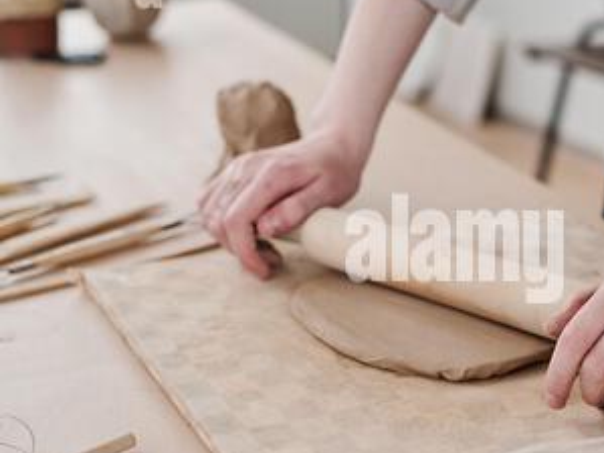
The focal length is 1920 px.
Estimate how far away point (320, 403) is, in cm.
128.1
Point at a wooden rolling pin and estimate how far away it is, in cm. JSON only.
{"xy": [465, 294], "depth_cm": 137.6}
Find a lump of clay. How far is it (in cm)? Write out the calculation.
Location: (411, 332)
Edge pixels: (291, 304), (548, 358)
Size in the image = sqrt((548 - 291)^2 + (358 - 304)^2) = 263 px
Real size: about 18.7 cm
Depth = focal length * real size / size in the image = 1920 * 18.7 / 263 = 136.5 cm
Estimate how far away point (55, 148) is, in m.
1.780
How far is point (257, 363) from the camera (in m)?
1.336
